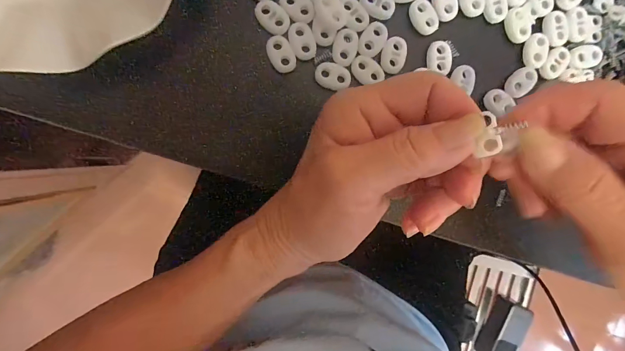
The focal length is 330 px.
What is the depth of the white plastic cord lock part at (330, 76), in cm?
20.3
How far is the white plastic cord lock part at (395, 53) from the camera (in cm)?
20.6
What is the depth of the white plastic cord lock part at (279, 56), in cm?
19.8
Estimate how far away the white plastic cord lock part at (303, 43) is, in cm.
20.0
